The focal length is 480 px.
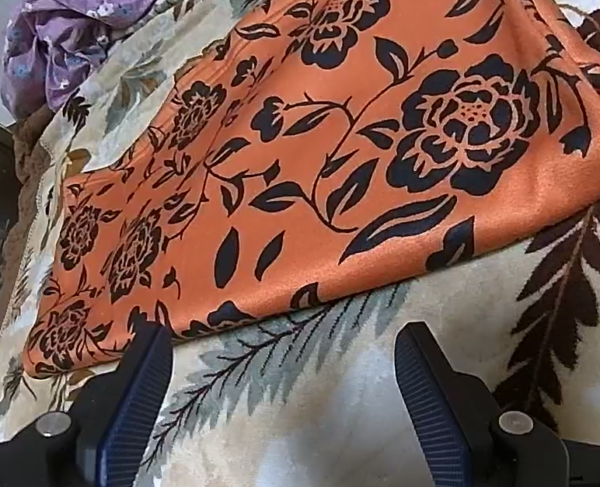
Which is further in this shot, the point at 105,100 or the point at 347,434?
the point at 105,100

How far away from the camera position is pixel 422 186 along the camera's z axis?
0.182 m

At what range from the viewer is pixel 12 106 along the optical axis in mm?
733

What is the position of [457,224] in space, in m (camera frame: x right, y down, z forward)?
(0.057, -0.006, 0.167)

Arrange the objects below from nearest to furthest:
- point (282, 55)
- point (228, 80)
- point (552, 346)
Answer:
point (552, 346)
point (282, 55)
point (228, 80)

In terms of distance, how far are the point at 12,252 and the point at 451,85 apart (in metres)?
0.779

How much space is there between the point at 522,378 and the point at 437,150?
95mm

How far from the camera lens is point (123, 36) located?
2.172 feet

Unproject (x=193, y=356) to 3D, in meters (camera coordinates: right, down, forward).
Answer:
(-0.063, 0.069, 0.277)

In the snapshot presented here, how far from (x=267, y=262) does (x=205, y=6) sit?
449mm

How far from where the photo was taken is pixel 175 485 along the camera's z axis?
23.2cm

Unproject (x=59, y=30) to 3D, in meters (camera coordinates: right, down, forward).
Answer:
(-0.363, -0.316, 0.605)

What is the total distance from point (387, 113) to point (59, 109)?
697mm

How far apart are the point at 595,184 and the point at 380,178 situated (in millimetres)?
89

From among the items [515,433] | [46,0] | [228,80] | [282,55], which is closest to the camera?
[515,433]

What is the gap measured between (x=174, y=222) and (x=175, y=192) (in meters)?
0.039

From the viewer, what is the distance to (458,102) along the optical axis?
188 mm

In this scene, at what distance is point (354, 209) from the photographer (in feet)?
0.650

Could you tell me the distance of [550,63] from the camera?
0.148m

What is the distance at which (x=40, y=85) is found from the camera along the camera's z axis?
696 mm

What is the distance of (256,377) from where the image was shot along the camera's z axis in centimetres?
23.2

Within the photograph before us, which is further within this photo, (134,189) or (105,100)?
(105,100)
